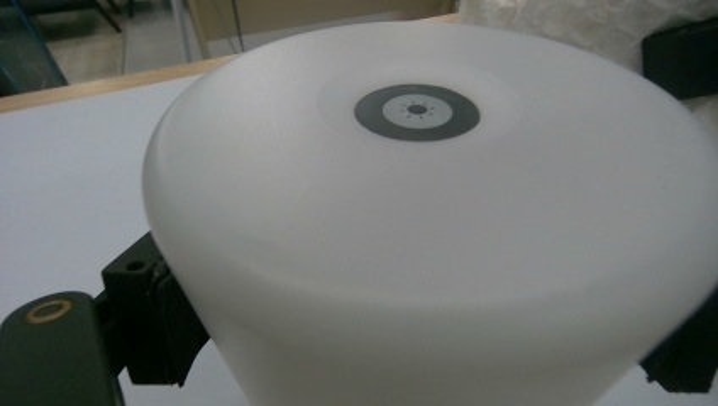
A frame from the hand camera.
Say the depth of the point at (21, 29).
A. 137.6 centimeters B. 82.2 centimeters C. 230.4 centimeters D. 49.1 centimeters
A.
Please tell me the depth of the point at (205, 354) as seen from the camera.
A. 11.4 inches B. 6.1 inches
B.
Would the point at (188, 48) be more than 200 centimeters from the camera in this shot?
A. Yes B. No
B.
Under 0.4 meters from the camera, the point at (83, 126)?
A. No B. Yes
B.
